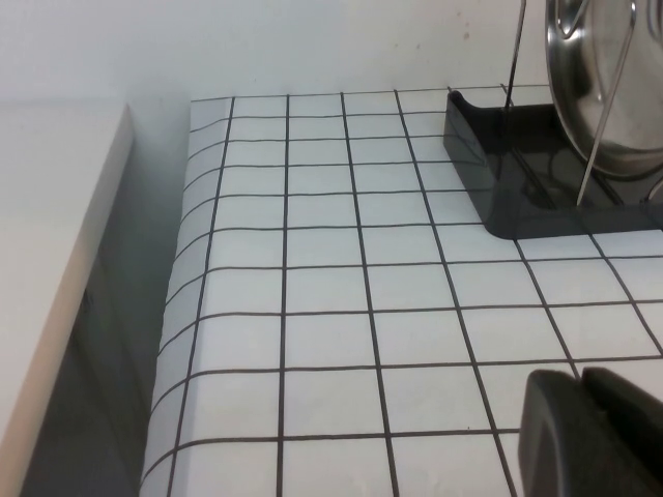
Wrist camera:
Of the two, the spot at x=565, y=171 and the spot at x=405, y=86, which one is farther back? The spot at x=405, y=86
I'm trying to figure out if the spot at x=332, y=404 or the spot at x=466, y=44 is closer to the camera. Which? The spot at x=332, y=404
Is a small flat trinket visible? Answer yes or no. No
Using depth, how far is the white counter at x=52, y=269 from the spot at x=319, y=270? 0.177 m
